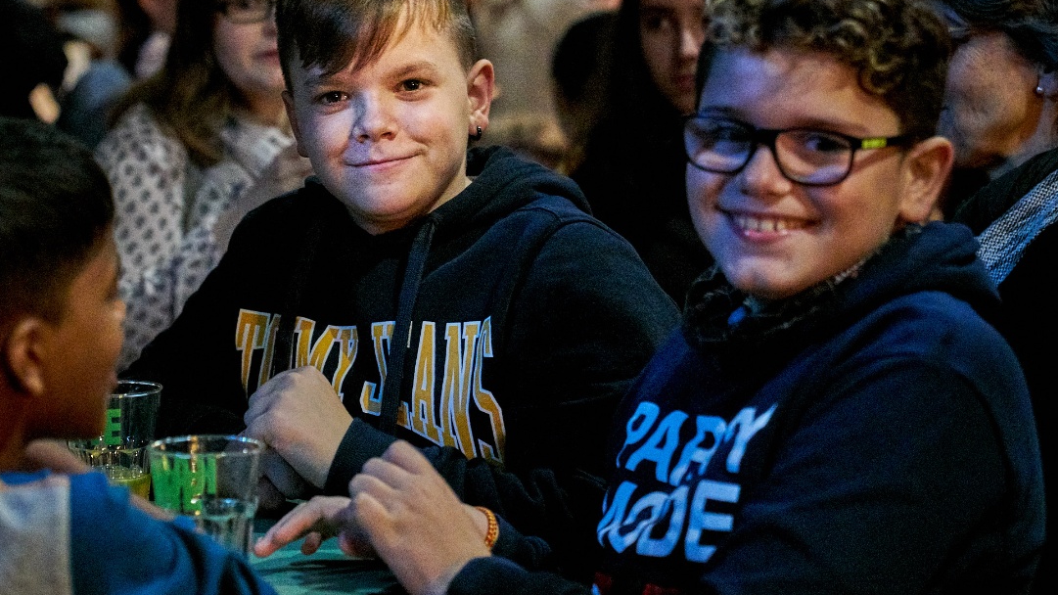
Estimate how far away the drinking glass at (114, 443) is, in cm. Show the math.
Opposite edges: (134, 380), (134, 494)
Real size ≈ 14.7 cm
Size in pixels = 494 − 380 = 114 px
Focal length ≈ 1690 px
Depth = focal length × real size / size in pixels = 1690 × 14.7 / 114 = 217.9 cm
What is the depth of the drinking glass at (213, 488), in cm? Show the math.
Opposite edges: (242, 436), (242, 558)
Real size ≈ 13.9 cm
Size in pixels = 558 − 436 = 122 px
Depth = focal length × real size / size in pixels = 1690 × 13.9 / 122 = 192.5 cm
